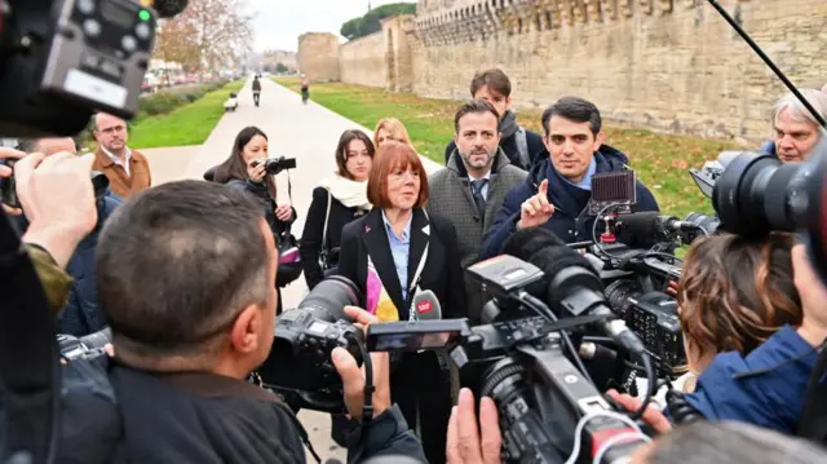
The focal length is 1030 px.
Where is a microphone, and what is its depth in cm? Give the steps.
Position in the image: (582, 294)
Edge pixels: (540, 250), (641, 356)
Size in pixels = sqrt((641 - 540)^2 + (356 - 250)^2) = 146 px
Physical size ≈ 19.3 cm
Distance from the camera = focal length * physical size / size in pixels = 1030 * 19.3 / 146 = 136.2 cm
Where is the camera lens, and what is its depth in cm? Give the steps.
Position in the image: (761, 195)
Edge pixels: (712, 203), (804, 188)
Size in pixels = sqrt((804 - 712)^2 + (203 - 188)^2) = 93 px
Physical size ≈ 11.8 cm
Distance from the camera = focal length * physical size / size in pixels = 1030 * 11.8 / 93 = 130.7 cm
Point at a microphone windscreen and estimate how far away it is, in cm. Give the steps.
Position in the image: (529, 242)
Edge pixels: (500, 250), (558, 237)
Size in pixels = sqrt((558 - 500)^2 + (250 - 237)^2) = 59 px
Physical size ≈ 8.7 cm
Distance from the camera = focal length * physical size / size in pixels = 1030 * 8.7 / 59 = 151.9 cm
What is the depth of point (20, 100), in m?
0.955
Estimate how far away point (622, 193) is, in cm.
214.3
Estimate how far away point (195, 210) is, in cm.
121.7
